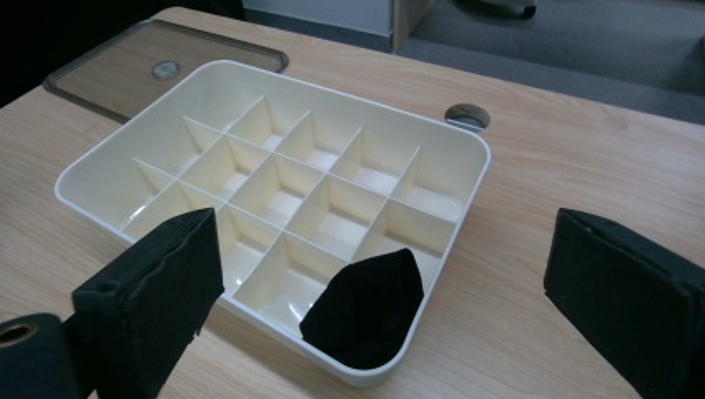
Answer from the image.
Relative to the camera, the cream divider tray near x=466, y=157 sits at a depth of 29.5 cm.
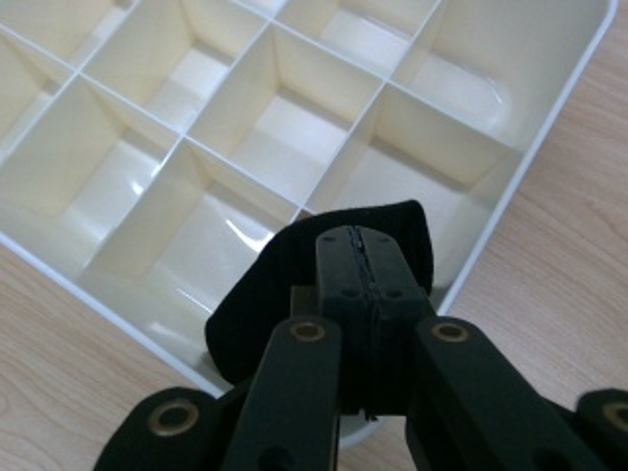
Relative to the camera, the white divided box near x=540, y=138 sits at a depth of 13.4 cm.
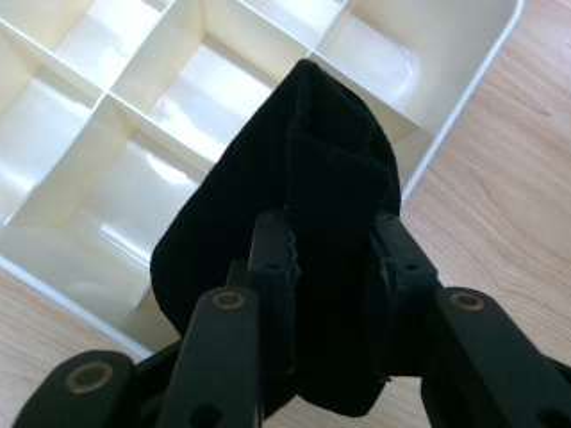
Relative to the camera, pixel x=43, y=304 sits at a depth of 19.1 cm.
